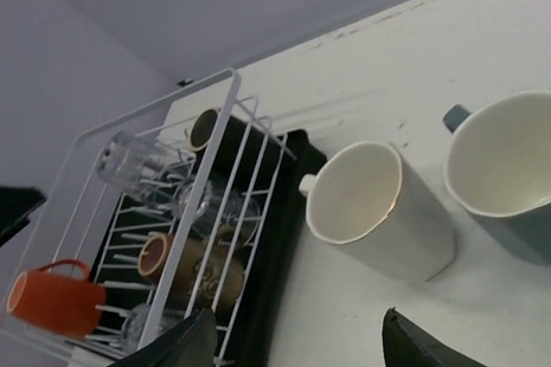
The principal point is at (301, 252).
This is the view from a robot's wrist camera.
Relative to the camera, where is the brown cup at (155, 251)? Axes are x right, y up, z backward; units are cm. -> -12.9, 0.1, -41.5
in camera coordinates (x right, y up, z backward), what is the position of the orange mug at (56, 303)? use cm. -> -31.9, -6.7, -60.3
